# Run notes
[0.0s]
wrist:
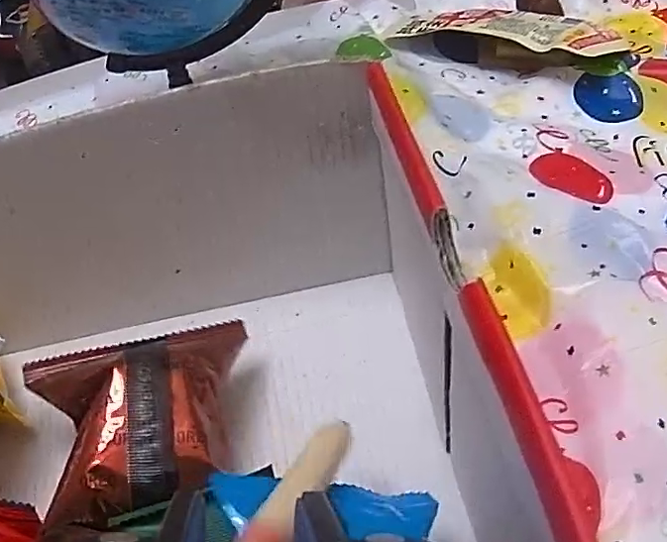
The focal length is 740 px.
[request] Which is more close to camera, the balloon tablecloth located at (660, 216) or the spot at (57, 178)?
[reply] The spot at (57, 178).
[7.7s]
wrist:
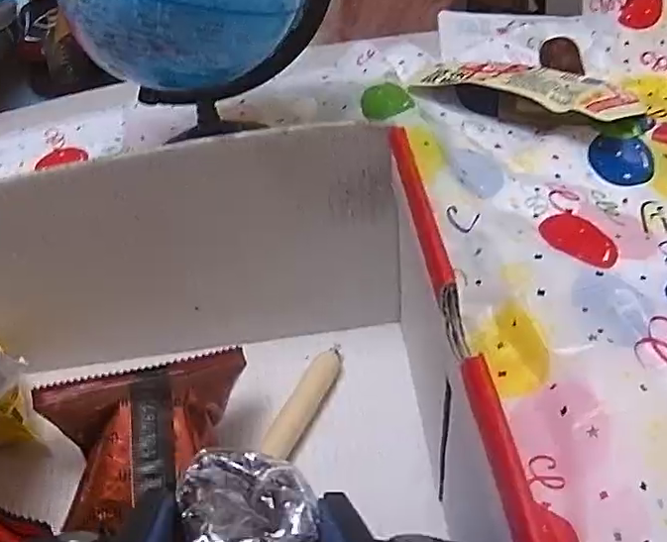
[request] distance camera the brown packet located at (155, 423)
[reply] Around 24.3 cm.
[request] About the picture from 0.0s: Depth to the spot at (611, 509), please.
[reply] Around 22.9 cm.
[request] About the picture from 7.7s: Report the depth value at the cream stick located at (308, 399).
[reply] Around 31.0 cm.
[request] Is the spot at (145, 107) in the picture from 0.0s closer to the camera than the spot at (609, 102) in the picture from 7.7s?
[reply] Yep.
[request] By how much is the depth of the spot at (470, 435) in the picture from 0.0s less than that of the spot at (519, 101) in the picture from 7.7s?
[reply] 25.3 cm.
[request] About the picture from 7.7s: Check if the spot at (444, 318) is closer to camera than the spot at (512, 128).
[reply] Yep.
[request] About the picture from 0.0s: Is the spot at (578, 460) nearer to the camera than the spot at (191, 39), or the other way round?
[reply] The spot at (578, 460).
